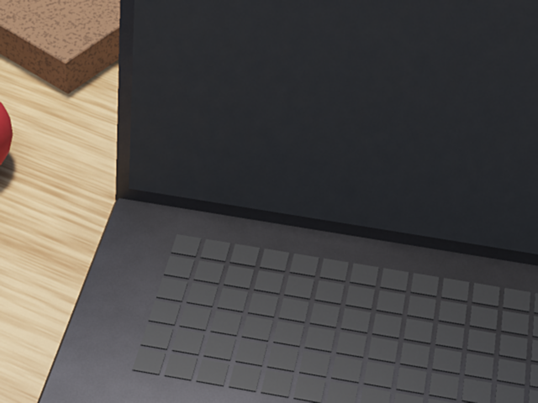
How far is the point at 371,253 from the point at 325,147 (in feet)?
0.25

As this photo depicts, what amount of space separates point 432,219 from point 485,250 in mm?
40

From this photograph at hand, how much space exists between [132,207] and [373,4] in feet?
0.70

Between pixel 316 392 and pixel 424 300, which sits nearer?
pixel 316 392

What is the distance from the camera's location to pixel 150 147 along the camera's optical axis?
0.84m

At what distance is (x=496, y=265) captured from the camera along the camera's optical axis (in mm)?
837

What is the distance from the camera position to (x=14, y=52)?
3.185 feet

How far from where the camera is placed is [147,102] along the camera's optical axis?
0.83 meters

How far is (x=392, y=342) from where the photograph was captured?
0.79 metres

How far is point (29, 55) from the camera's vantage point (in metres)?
0.96

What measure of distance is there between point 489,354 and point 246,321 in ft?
0.48

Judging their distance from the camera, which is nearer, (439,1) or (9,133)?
(439,1)

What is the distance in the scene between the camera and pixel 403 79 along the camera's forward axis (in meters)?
0.79

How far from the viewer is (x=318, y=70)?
79.5cm

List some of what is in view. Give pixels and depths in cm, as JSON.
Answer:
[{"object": "laptop", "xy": [316, 207], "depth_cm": 84.4}]

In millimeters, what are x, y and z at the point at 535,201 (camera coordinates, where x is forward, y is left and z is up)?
(815, -164, 0)

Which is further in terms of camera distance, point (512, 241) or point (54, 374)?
point (512, 241)

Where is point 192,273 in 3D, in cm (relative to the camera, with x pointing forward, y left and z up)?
(82.3, 4.7, -4.5)
